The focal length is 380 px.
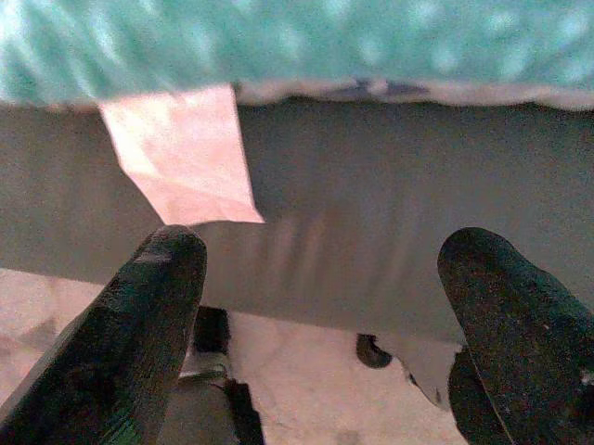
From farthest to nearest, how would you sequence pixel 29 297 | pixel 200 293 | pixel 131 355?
1. pixel 29 297
2. pixel 200 293
3. pixel 131 355

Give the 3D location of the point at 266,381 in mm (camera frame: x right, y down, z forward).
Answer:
(-58, 258, 617)

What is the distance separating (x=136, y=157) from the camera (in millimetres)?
147

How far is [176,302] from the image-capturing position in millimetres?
75

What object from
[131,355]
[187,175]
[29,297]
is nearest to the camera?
[131,355]

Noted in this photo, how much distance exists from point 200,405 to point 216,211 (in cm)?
19.2

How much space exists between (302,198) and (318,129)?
32mm

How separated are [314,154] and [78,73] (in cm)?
9.5

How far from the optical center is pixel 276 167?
0.167 m

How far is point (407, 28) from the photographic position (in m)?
0.103

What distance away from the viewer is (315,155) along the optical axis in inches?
6.66

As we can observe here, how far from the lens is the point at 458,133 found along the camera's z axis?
0.178 metres

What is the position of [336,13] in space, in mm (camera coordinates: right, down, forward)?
(9, -56, 98)

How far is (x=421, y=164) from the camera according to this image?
0.575 ft

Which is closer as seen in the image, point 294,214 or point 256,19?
point 256,19

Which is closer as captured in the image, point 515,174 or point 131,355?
point 131,355

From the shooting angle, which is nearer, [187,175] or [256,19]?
[256,19]

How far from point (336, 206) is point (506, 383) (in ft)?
0.362

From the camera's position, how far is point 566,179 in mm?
184

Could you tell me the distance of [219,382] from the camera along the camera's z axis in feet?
1.040

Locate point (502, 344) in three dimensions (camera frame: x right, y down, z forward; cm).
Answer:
(3.9, 2.3, 7.3)
